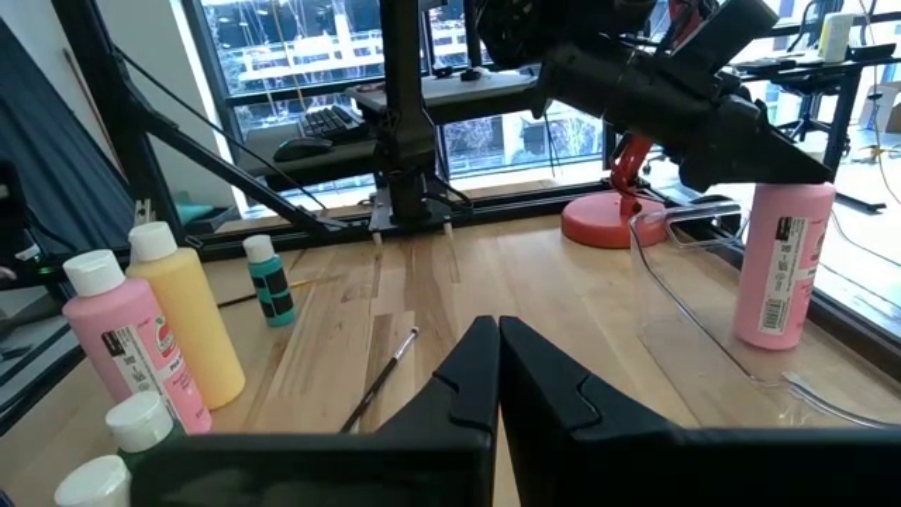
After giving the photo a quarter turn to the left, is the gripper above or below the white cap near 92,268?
above
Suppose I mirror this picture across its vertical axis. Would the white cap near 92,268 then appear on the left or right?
right
